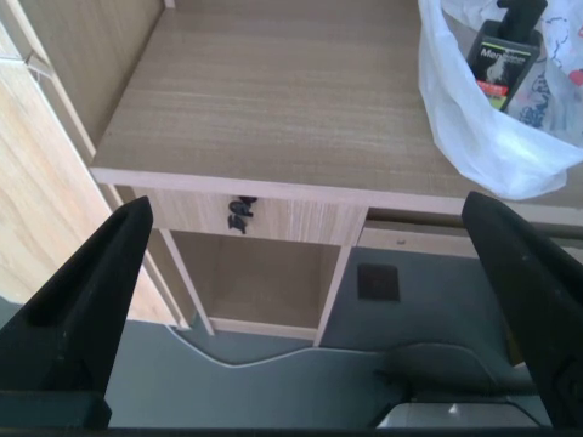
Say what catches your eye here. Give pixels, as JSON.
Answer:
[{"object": "bag", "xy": [513, 109]}]

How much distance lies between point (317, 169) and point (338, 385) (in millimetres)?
749

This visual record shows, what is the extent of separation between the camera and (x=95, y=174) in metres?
0.449

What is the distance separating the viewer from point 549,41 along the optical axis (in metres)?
0.514

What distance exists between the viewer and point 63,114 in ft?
1.418

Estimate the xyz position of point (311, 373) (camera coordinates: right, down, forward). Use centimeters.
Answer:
(5.1, 39.9, 103.5)

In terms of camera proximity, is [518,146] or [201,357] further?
[201,357]

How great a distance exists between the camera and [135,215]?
11.9 centimetres

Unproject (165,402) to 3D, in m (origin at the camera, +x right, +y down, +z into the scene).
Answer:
(-0.313, 0.459, 0.978)

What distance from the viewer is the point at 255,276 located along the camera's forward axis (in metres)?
1.014

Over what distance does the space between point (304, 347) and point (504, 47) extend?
2.758 ft

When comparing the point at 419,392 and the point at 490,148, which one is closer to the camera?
the point at 490,148

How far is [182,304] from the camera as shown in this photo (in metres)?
0.965

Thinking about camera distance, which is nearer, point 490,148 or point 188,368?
point 490,148

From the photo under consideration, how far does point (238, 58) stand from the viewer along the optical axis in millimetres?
562

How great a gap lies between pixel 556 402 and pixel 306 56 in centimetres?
55.3

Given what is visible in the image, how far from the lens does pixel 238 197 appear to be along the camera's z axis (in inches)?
19.39

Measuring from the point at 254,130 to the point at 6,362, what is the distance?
0.433m
